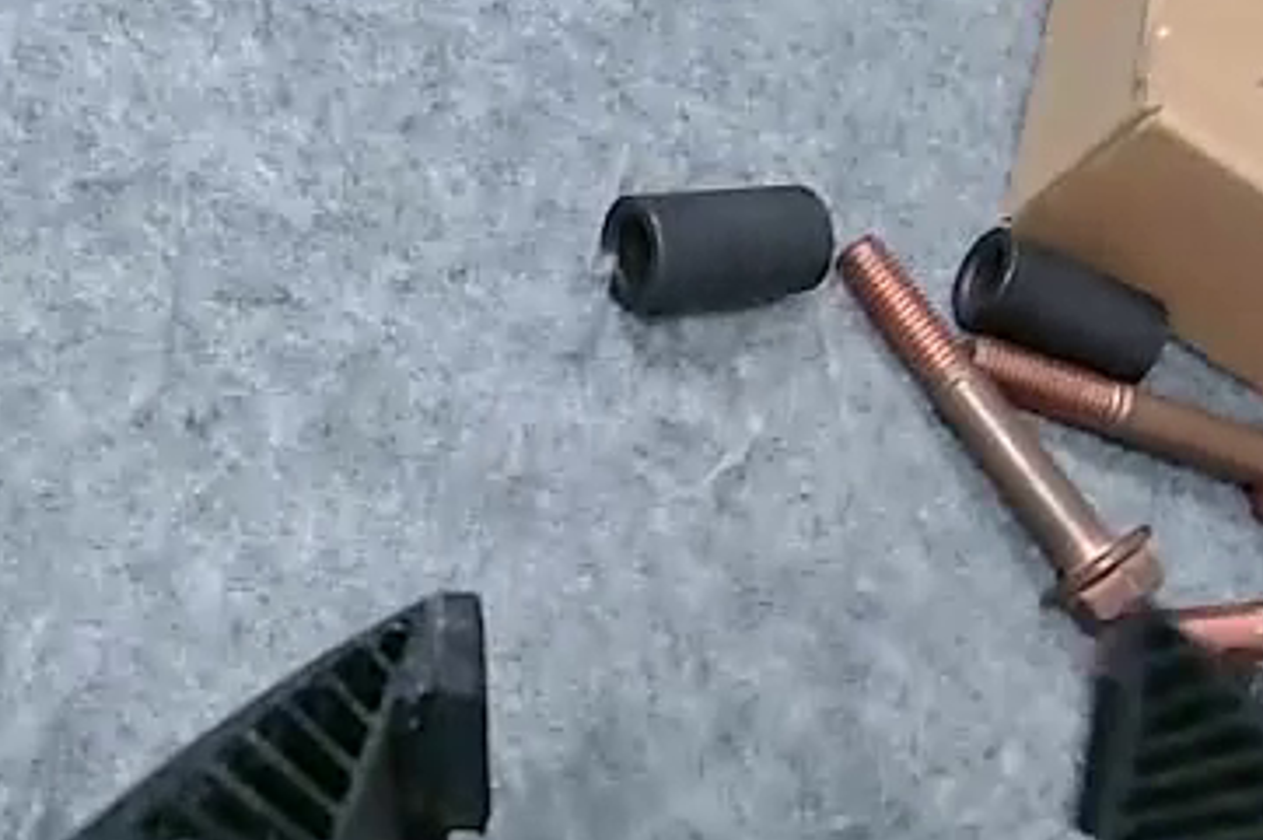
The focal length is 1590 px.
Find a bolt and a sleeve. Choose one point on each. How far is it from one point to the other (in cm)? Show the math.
Bolt: at (995, 435), depth ≈ 26.6 cm
Sleeve: at (722, 243), depth ≈ 25.9 cm
Offset across the image ≈ 5.6 cm
Depth offset = 26.6 - 25.9 = 0.7 cm
Straight-line distance = √(offset across the image² + depth offset²) = √(5.6² + 0.7²) = 5.6 cm
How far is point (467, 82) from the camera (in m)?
0.28
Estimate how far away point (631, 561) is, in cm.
24.5
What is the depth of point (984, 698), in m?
0.25
